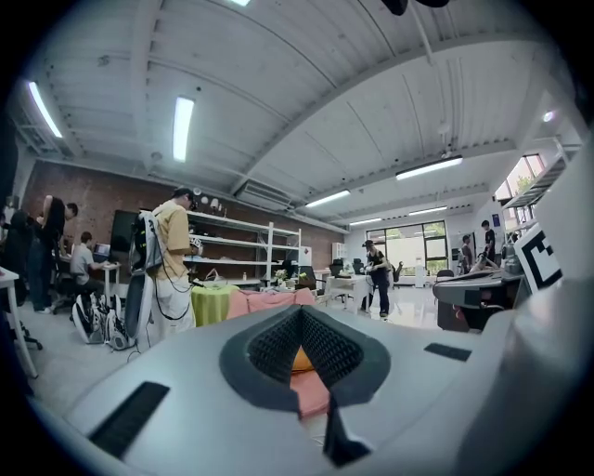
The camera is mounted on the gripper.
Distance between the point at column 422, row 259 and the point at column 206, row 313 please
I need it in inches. The distance is about 272.3 in.
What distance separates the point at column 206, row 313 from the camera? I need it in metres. It's 1.159 m away.
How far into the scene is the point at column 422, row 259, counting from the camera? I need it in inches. 183.4 in from the camera.
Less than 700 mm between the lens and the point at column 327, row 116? no
